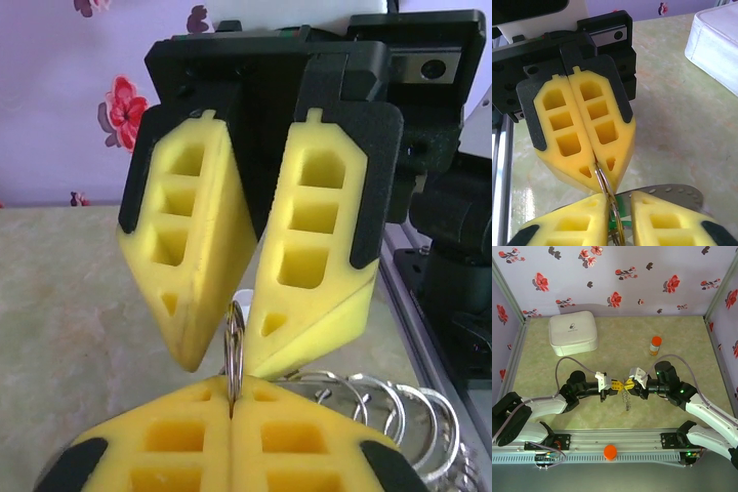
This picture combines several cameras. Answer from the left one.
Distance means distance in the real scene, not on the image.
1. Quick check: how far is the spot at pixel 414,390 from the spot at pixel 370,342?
~0.060 m
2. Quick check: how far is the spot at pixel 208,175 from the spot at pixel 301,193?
~0.025 m
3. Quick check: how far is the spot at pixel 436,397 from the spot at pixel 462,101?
~0.262 m
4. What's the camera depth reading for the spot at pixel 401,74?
~0.113 m
